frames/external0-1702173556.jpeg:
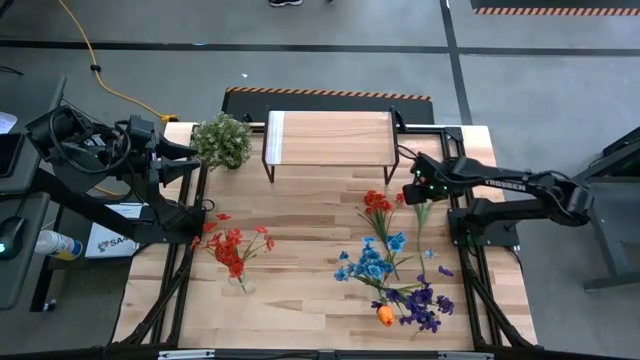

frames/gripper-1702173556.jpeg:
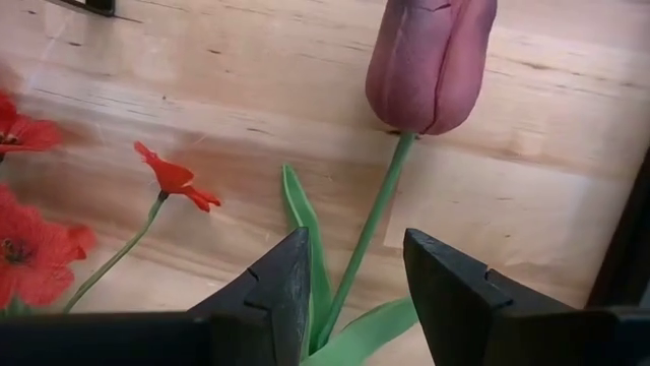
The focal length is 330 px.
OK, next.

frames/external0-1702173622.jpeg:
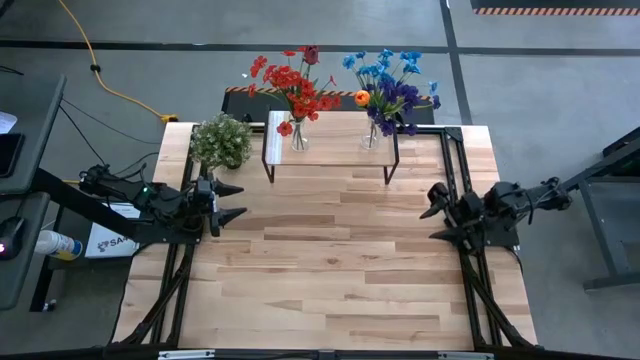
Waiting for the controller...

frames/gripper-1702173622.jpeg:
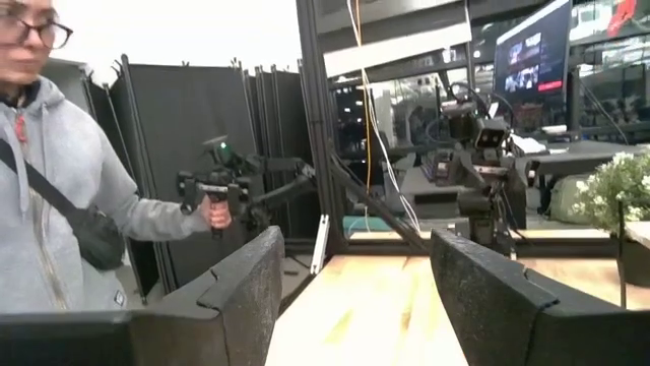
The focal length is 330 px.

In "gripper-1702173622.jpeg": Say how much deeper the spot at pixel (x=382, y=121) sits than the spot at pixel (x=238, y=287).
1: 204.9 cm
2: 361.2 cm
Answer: 2
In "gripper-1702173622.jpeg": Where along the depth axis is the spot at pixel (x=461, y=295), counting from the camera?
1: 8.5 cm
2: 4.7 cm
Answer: 1
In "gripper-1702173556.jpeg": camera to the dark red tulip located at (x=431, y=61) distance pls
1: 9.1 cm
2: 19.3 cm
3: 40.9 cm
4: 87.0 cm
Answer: 1
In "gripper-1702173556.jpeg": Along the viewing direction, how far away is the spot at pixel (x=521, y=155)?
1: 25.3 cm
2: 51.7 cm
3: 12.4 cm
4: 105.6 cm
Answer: 3
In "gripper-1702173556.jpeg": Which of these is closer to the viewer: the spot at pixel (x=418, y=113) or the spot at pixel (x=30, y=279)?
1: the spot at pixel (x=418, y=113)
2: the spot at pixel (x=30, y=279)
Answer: 1
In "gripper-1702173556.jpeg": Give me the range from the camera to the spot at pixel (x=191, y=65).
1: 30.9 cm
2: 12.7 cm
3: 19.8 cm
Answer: 2
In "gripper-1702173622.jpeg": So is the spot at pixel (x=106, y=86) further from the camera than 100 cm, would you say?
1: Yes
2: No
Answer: 1
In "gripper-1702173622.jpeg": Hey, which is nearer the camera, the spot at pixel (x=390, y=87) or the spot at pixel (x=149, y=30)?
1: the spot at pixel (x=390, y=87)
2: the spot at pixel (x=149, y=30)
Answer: 2
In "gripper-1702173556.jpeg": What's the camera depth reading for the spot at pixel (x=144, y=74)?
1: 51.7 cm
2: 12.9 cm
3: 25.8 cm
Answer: 2
